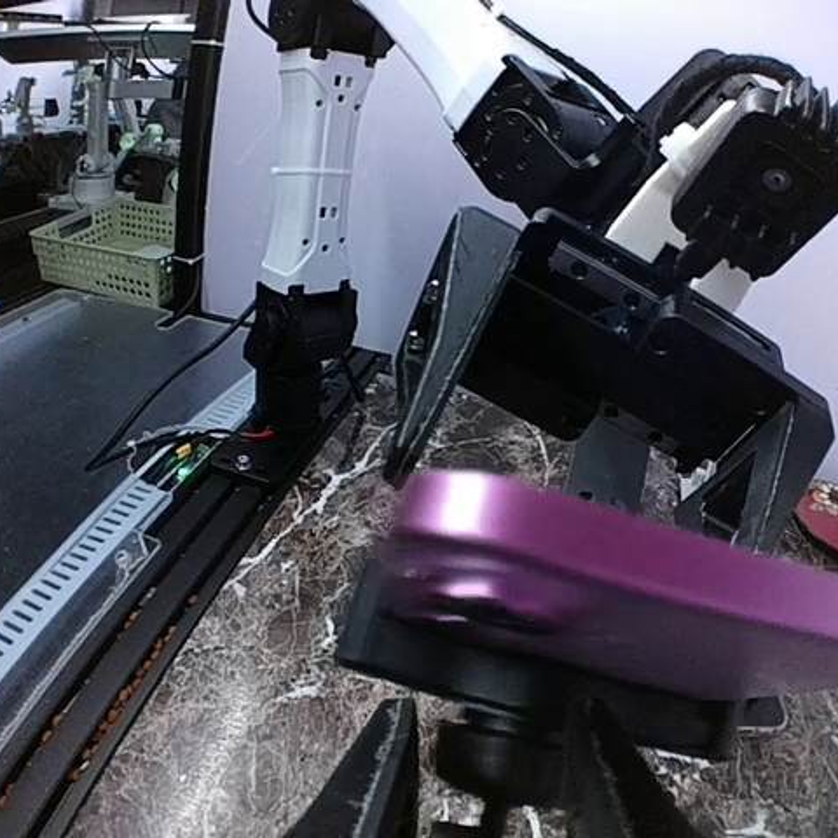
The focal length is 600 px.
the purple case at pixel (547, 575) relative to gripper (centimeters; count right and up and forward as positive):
0.5, 4.9, -1.7
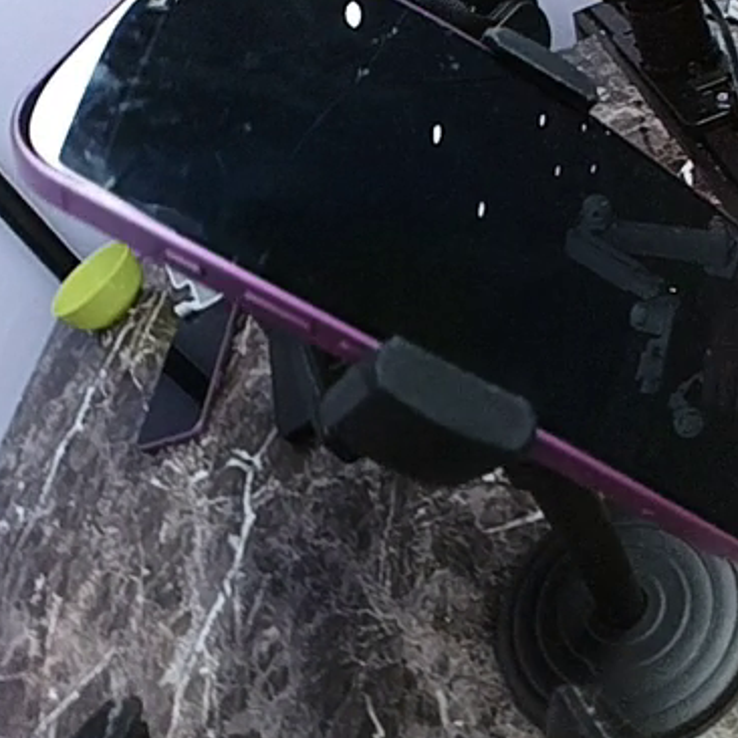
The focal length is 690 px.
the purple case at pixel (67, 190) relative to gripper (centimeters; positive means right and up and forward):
-3.7, 7.4, 2.2
